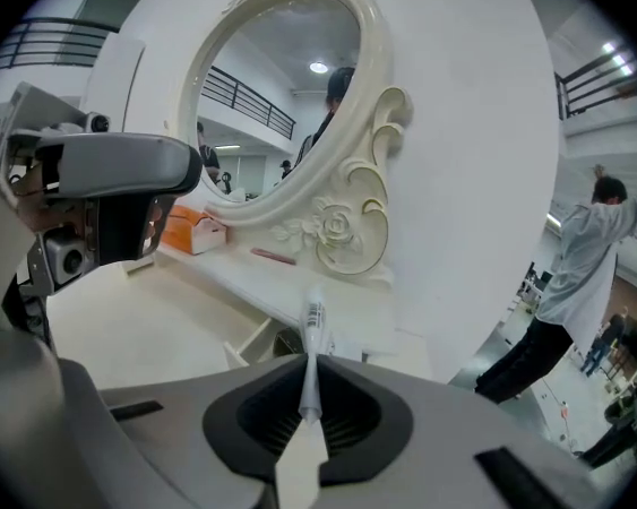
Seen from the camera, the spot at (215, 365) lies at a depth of 0.184 metres.
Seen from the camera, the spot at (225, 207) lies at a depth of 0.326 metres.
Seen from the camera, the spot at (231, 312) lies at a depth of 0.280 metres.
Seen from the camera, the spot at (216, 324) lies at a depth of 0.250 metres.
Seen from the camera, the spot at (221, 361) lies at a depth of 0.192 metres.
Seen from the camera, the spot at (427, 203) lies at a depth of 0.232 metres.
